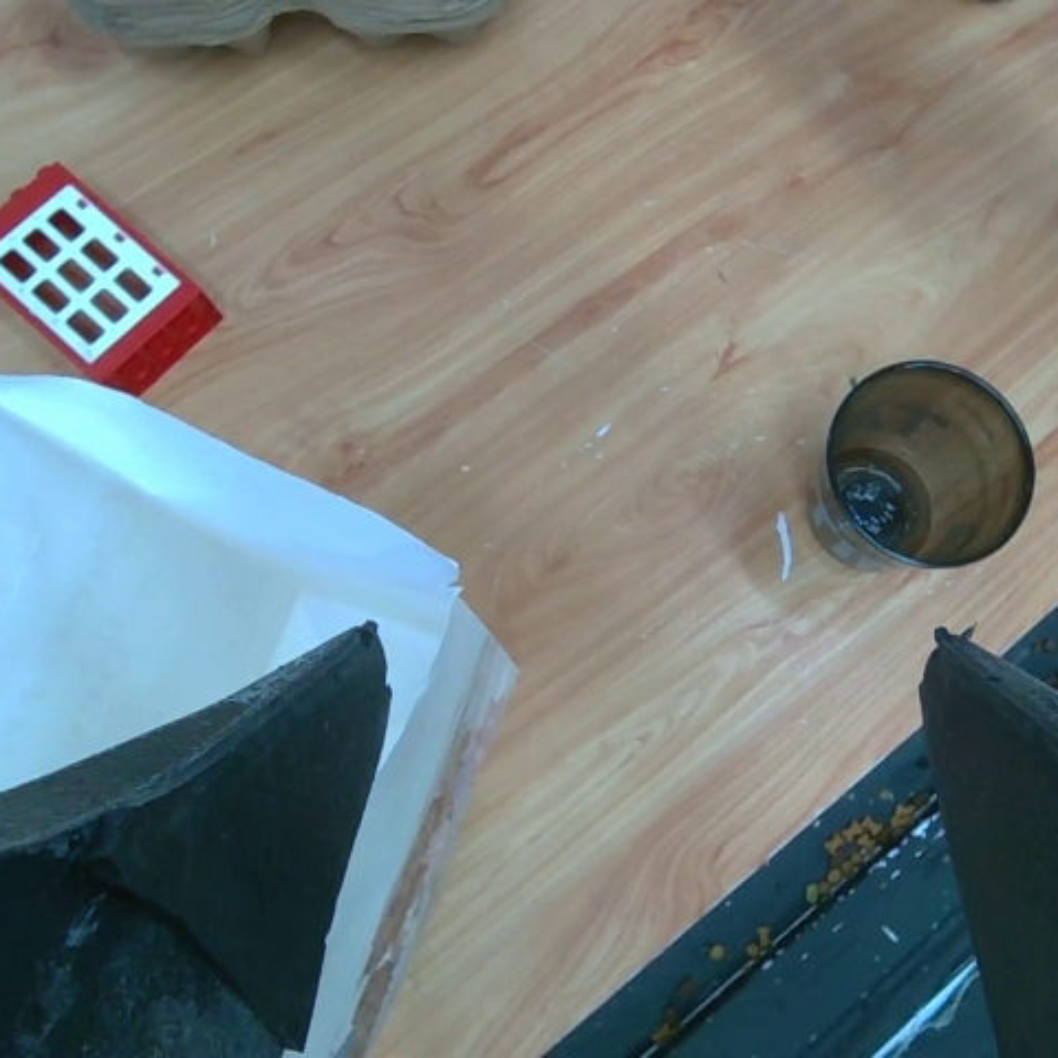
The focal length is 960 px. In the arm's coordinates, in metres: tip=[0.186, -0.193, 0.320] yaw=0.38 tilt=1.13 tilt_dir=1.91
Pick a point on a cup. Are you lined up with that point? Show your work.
Cup: at (929, 468)
Going straight down, the gripper lands at: (601, 731)
Offset right in the picture ≈ 0.154 m
Offset up in the picture ≈ 0.124 m
Picture right, in the arm's axes = (cos(yaw), sin(yaw)) = (cos(0.38), sin(0.38)) = (0.929, 0.371)
Picture up, in the arm's axes = (-sin(yaw), cos(yaw)) = (-0.371, 0.929)
Move = offset right * picture right + offset up * picture up = 0.154 * (0.929, 0.371) + 0.124 * (-0.371, 0.929) = (0.097, 0.172) m
New position = tip + move = (0.186, -0.193) + (0.097, 0.172) = (0.283, -0.021) m
Distance to move = sqrt(0.097^2 + 0.172^2) = 0.197 m
Lined up (within 0.02 m)? 0.197 >= 0.02, so no
